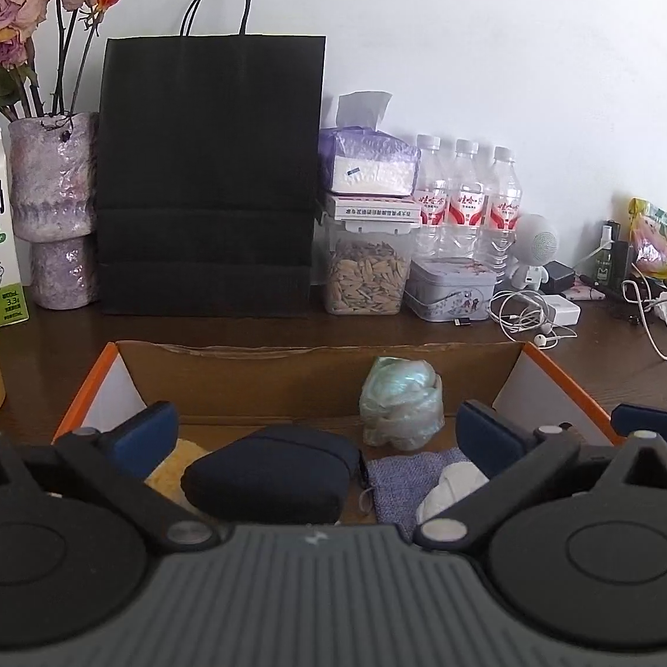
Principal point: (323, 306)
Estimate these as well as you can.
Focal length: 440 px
Relative to the camera, what is the 3D location of the seed jar? Give three values in centimetres along the axes x forward, y right, z up.
Answer: (51.8, 6.0, 3.2)
Could you estimate the x, y, z coordinates of the pouch relative to the camera? I'd like them in centimetres, and the axes are x forward, y right, z up.
Answer: (18.3, -2.0, -7.6)
